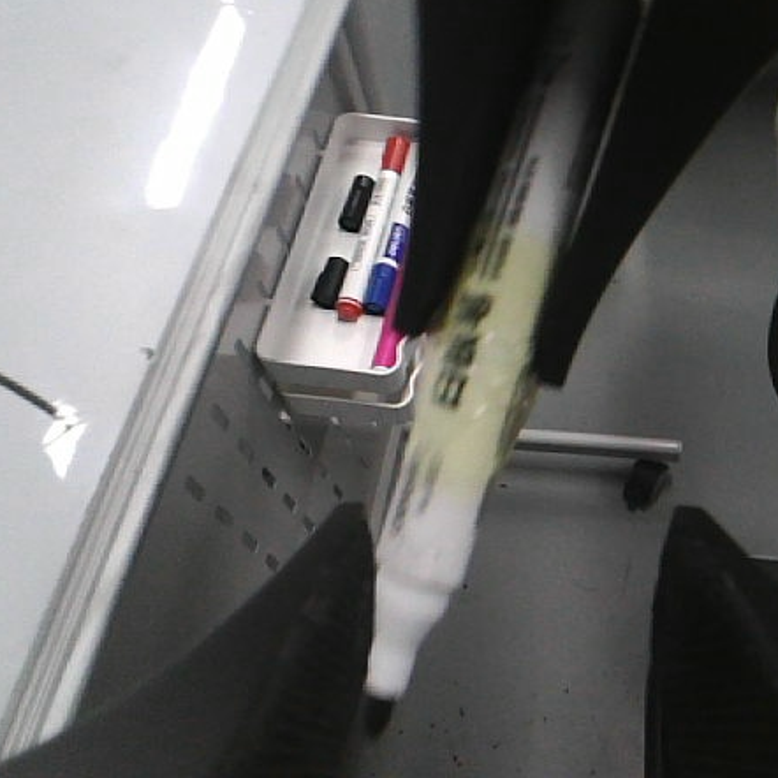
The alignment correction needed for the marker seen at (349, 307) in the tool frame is 9.5 cm to the left and 10.3 cm down.
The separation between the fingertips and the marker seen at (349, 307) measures 42.0 cm.
